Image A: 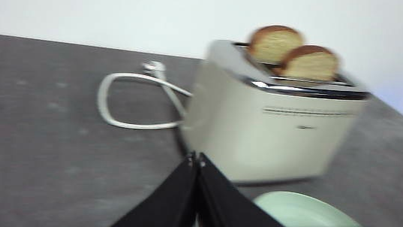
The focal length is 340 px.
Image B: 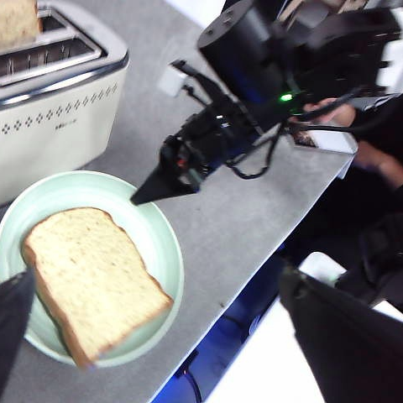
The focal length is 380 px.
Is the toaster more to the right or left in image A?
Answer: right
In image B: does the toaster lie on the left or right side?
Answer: left
